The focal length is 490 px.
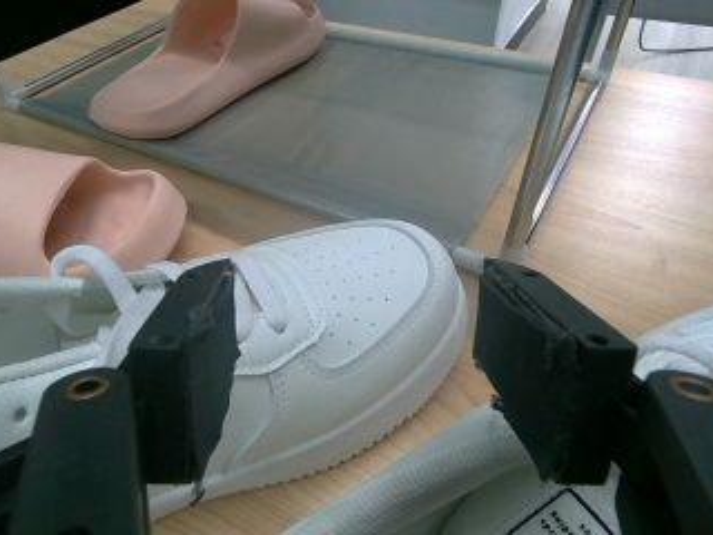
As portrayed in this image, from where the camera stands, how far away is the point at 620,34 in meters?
0.400

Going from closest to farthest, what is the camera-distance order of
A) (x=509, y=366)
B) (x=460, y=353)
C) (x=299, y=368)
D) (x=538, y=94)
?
(x=509, y=366) < (x=299, y=368) < (x=460, y=353) < (x=538, y=94)

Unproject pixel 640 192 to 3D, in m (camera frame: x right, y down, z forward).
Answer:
(0.179, -0.048, 0.322)

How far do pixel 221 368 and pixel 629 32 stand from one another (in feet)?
7.531

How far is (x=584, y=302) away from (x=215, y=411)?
23.1cm

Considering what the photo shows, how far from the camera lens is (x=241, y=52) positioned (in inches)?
15.86

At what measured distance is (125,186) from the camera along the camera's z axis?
282mm

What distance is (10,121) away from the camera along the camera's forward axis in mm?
418

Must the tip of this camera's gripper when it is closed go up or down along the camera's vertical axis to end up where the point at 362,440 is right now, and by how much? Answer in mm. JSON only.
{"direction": "down", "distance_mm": 64}

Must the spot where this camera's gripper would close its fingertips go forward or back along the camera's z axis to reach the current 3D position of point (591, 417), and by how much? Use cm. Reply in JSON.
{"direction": "back", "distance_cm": 3.7}

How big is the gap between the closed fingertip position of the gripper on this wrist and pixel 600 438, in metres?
0.056

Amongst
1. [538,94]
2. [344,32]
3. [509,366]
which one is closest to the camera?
[509,366]

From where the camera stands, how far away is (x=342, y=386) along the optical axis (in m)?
0.177

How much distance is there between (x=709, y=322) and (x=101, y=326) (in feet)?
0.704

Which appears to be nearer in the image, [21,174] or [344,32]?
[21,174]

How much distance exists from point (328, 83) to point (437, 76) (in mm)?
97

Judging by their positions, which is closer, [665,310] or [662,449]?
[662,449]

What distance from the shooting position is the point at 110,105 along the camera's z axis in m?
0.365

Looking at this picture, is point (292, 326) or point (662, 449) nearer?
point (662, 449)

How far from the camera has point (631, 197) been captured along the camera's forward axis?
32.0cm

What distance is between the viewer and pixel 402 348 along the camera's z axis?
190 mm

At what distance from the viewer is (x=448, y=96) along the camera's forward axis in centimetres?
41.0

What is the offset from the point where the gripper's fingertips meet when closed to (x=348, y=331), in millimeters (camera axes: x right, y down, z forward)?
(-2, 17, 67)

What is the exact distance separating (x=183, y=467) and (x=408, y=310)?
13.0 cm

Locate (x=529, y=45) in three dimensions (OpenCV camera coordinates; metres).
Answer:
(0.675, -0.874, 1.962)

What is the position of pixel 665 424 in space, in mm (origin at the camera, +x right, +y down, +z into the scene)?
(39, 20, 64)

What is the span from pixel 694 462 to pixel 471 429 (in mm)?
65
